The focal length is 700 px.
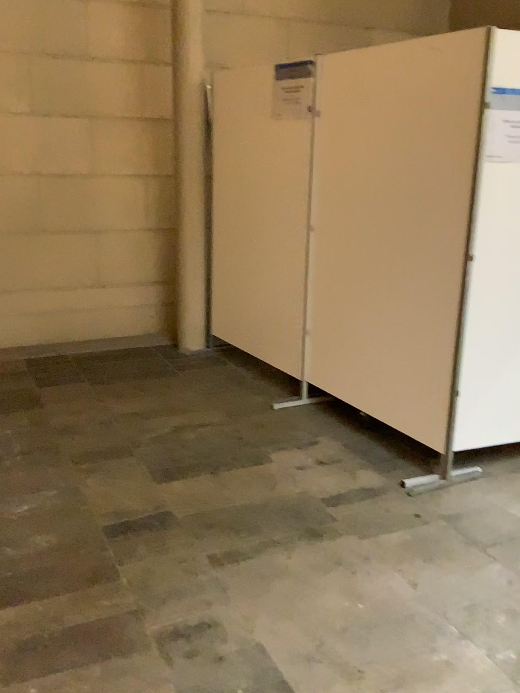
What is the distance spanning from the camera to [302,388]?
4.34m

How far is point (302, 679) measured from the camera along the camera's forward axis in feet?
6.65

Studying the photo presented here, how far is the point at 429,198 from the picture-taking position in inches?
122

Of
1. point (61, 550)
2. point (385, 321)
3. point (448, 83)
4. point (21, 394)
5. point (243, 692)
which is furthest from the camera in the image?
point (21, 394)

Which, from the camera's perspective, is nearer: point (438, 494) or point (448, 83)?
point (448, 83)

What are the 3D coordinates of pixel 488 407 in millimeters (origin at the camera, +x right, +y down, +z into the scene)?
(1070, 287, 3281)

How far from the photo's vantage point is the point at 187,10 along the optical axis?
457cm

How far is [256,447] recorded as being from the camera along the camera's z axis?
3.61 meters

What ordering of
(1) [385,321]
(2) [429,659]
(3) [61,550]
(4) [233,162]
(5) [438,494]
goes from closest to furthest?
(2) [429,659] < (3) [61,550] < (5) [438,494] < (1) [385,321] < (4) [233,162]

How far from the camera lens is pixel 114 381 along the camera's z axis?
4503 millimetres

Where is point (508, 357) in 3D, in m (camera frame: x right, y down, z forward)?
(1.15, 0.05, 3.24)

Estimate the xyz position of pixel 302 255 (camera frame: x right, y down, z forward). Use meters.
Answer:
(0.25, -0.52, 4.01)

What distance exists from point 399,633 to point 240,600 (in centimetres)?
53

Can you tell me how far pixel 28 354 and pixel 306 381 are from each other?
2.05 meters

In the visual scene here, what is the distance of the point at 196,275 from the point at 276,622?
303 cm

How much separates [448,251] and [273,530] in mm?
1387

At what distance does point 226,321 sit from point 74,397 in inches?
48.3

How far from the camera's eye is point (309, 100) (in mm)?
3781

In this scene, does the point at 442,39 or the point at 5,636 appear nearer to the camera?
the point at 5,636

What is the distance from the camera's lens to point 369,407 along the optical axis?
12.0 feet

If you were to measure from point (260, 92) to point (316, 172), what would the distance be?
0.79 metres

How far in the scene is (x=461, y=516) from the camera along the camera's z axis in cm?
295

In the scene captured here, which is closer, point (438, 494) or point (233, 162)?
point (438, 494)
